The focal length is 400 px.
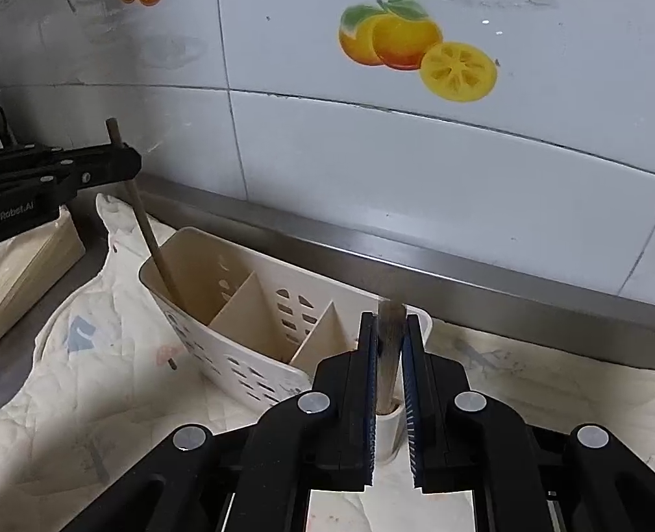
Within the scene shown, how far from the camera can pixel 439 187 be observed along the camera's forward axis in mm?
265

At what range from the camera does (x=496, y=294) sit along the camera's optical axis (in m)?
0.27

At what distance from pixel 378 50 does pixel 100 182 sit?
17.8cm

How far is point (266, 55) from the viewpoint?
0.825ft

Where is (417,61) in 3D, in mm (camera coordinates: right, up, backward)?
(51, 120, -209)

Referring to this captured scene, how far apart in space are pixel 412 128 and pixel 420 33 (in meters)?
0.06

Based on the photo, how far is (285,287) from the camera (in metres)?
0.27

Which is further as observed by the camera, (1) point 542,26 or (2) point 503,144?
(2) point 503,144

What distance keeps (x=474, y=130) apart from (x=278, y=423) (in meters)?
0.21

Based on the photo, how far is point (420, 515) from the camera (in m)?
0.26

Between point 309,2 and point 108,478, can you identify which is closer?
point 309,2

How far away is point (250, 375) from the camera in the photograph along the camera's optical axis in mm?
249

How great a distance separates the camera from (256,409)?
1.032ft

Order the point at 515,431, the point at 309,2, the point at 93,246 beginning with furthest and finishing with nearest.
the point at 93,246 → the point at 309,2 → the point at 515,431

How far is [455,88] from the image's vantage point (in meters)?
0.21

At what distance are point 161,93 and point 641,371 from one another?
490 millimetres

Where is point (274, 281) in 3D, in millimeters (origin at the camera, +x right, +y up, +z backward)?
(-37, -11, -277)

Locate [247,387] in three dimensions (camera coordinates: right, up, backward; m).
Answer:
(-0.059, -0.088, -0.277)

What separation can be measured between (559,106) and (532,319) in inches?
6.31

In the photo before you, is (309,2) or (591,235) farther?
(591,235)

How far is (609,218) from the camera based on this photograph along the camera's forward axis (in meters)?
0.21

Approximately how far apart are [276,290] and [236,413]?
13.3 centimetres

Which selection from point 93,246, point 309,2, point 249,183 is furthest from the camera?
point 93,246
